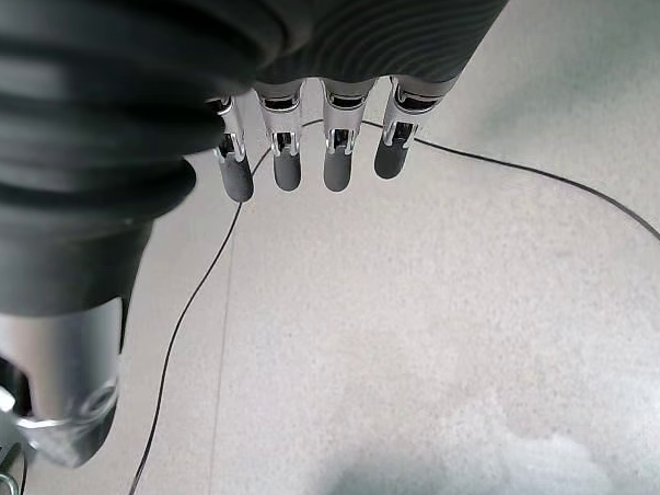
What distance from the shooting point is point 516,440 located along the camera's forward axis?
1.155 feet

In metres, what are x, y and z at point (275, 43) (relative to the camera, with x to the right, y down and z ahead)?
(-0.010, -0.036, 0.063)

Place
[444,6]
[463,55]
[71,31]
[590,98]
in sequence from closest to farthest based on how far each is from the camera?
[71,31] → [444,6] → [463,55] → [590,98]

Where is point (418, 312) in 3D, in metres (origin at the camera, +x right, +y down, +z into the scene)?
(0.113, 0.084, 0.448)

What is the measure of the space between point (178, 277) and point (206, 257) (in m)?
0.083

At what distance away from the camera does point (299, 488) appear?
1.380ft

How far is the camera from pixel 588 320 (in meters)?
0.372

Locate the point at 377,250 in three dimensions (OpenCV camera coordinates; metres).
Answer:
(0.069, 0.004, 0.517)

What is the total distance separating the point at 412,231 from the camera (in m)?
0.504

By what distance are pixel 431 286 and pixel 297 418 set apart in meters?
0.255

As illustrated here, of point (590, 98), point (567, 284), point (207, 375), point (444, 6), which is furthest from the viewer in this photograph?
point (207, 375)

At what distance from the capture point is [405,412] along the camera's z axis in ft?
1.329

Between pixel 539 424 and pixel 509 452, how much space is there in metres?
0.041

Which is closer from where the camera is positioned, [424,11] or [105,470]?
[424,11]

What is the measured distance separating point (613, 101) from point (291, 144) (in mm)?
501

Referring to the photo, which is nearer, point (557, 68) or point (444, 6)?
point (444, 6)

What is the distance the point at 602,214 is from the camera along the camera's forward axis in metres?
0.412

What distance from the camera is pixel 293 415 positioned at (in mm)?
465

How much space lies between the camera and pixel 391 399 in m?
0.417

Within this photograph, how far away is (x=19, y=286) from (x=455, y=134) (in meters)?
0.583

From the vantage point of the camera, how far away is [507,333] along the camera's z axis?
0.398m

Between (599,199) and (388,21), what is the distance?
45.6 centimetres

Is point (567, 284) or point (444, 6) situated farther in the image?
point (567, 284)
